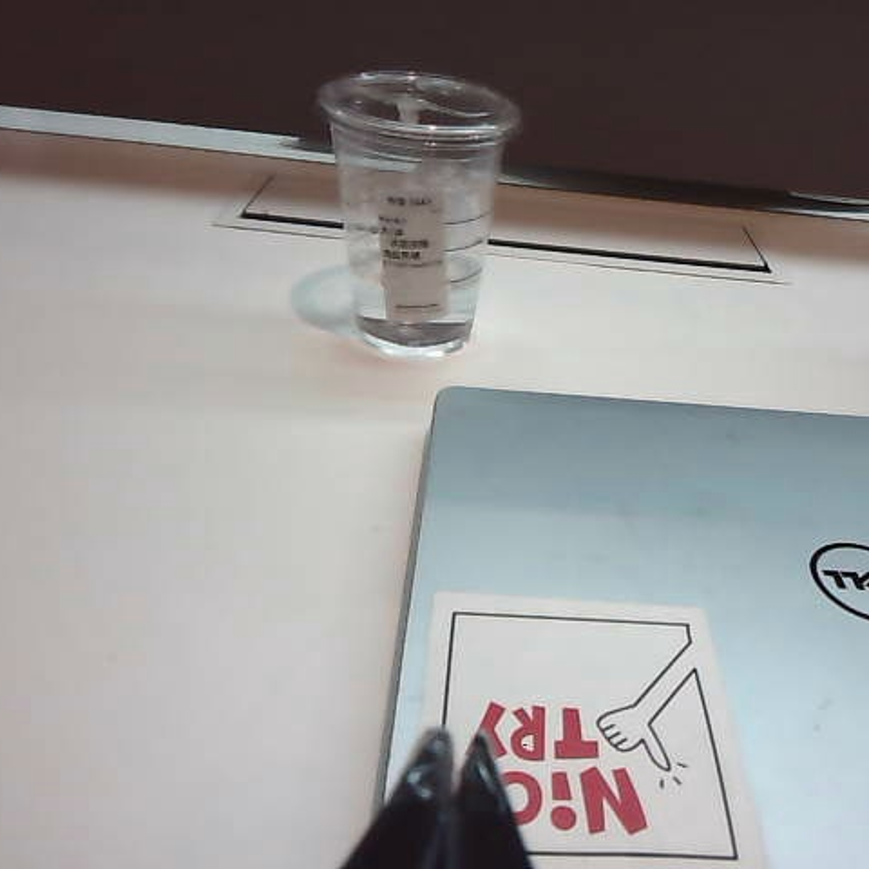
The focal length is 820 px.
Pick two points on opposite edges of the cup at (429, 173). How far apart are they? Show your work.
Physical span ≈ 13.9 cm
Opposite edges: (413, 74), (459, 348)
Apparent span = √((459 - 413)² + (348 - 74)²) = 278 px
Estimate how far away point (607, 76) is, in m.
0.632
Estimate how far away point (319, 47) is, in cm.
62.0
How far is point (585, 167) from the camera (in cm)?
67.5
